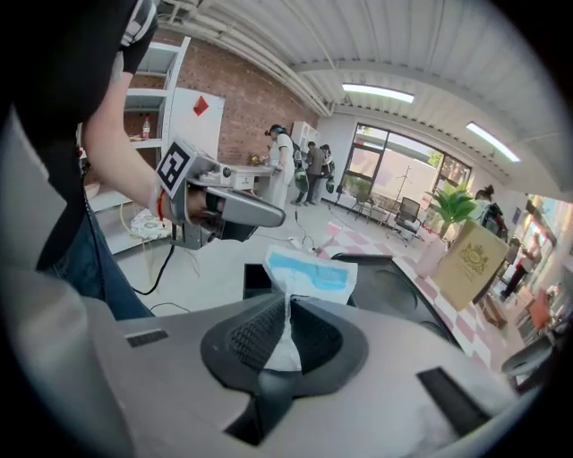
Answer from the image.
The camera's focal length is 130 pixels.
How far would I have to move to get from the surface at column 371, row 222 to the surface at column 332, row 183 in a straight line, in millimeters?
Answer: About 1507 millimeters.
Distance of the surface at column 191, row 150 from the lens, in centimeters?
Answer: About 14.0 centimeters.
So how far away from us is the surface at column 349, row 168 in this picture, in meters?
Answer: About 3.760 meters.
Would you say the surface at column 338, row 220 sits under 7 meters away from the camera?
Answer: Yes.
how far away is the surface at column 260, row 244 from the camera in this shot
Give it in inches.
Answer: About 70.4 inches.
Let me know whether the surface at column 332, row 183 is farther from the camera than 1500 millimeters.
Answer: Yes.
